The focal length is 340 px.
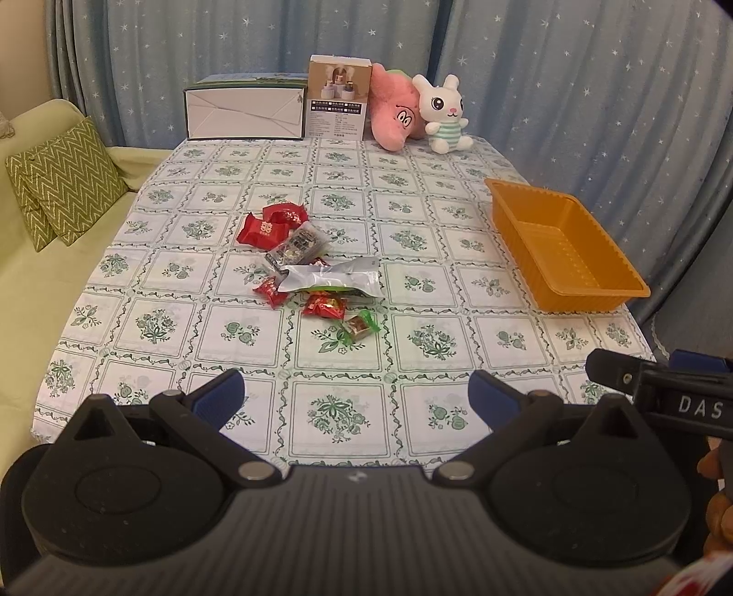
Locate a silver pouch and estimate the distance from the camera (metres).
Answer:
[332,278], 0.363 metres

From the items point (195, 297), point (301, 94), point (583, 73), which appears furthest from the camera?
point (583, 73)

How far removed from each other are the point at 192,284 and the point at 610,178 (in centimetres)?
127.2

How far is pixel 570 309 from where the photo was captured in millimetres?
406

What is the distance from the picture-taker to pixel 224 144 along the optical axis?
656mm

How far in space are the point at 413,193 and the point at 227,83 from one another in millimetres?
483

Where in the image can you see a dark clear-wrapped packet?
(296, 245)

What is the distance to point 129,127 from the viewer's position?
3.480 feet

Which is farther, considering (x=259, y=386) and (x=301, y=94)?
(x=301, y=94)

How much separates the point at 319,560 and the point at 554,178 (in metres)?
1.200

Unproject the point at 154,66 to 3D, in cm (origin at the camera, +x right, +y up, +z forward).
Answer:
(-75.0, 82.6, 89.6)

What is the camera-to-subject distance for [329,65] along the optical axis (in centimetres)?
60.5

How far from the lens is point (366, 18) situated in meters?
0.743

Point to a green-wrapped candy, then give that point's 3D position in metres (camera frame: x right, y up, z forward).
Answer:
(360, 327), at (0.003, -0.038, 0.347)

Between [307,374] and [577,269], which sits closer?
[307,374]

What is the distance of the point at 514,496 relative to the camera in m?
0.049

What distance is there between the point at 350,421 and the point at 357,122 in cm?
64.0

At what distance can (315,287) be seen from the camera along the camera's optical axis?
0.356 m

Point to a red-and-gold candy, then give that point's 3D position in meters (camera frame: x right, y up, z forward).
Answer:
(326, 306), at (-0.031, -0.017, 0.356)

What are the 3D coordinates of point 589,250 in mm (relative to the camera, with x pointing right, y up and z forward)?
(406, 69, 496)

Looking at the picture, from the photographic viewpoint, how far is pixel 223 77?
0.672 m
